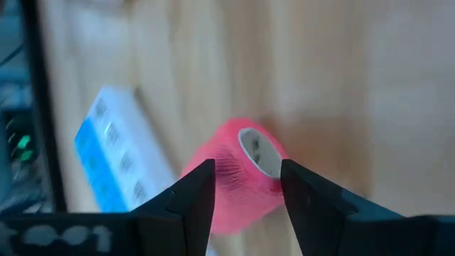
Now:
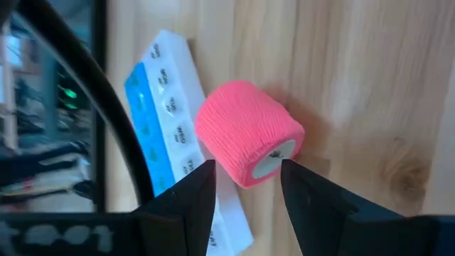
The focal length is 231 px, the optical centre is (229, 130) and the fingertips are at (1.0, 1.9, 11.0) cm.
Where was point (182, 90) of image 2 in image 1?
[135, 146]
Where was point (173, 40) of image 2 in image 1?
[118, 95]
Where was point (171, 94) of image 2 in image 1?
[125, 150]
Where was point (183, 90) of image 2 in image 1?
[136, 146]
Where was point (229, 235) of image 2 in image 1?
out of view
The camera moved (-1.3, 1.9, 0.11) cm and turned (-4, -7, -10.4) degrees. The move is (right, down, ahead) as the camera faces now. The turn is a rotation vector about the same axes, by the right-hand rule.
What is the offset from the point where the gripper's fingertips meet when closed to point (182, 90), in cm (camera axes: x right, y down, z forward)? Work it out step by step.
Same point in image 1: (135, 146)
Lens distortion: small
Without the rotation = (135, 146) rotated by (4, 7, 10.4) degrees = (167, 116)
Parallax in y = 116 - 90 = 26 px
Pixels from centre = 116 - 130 = -14 px
Depth = (focal length · move down - pixels from centre · move ahead) / parallax = (231 · 1.9 - (-14) · 0.11) / 26 = (438.9 - (-1.54)) / 26 = 440.44 / 26 = 16.9 cm
Right of the camera = (x - centre x) · depth / focal length = (182 - 229) · 16.9 / 231 = -3.4 cm
Down from the camera = (y - centre y) · depth / focal length = (90 - 130) · 16.9 / 231 = -2.9 cm
Offset = (right, down, depth) - fingertips = (-3.4, -2.9, 16.9) - (1.0, 1.9, 11.0) = (-4.4, -4.8, 5.9) cm
Between the fingers? no
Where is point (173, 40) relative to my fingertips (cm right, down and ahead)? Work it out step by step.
Same point in image 1: (118, 95)
Lens distortion: small
Without the rotation = (118, 95) rotated by (4, 7, 10.4) degrees = (159, 64)
Parallax in y = 64 - 40 = 24 px
Pixels from centre = 64 - 130 = -66 px
Depth = (focal length · move down - pixels from centre · move ahead) / parallax = (231 · 1.9 - (-66) · 0.11) / 24 = (438.9 - (-7.26)) / 24 = 446.16 / 24 = 18.6 cm
Right of the camera = (x - centre x) · depth / focal length = (173 - 229) · 18.6 / 231 = -4.5 cm
Down from the camera = (y - centre y) · depth / focal length = (40 - 130) · 18.6 / 231 = -7.2 cm
Offset = (right, down, depth) - fingertips = (-4.5, -7.2, 18.6) - (1.0, 1.9, 11.0) = (-5.5, -9.1, 7.6) cm
Between the fingers? no
